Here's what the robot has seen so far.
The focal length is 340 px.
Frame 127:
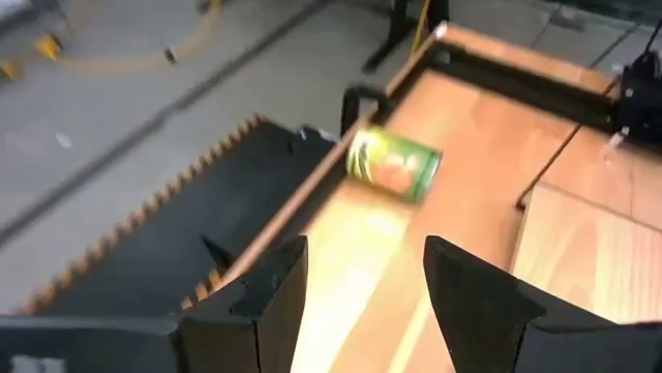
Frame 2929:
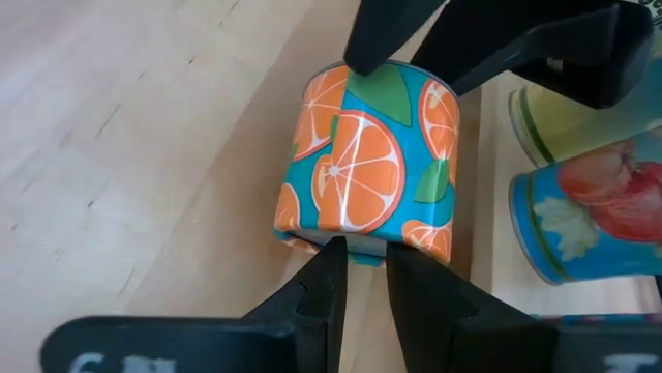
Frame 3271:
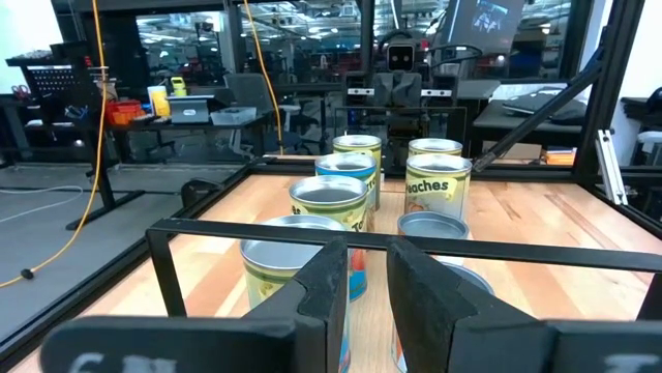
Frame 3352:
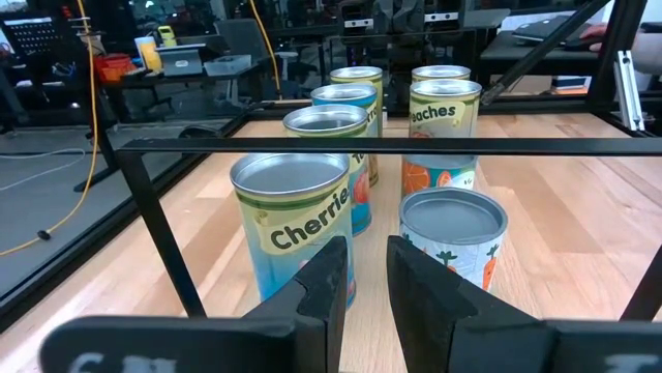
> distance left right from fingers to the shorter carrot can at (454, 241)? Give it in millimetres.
Around 63 millimeters right.
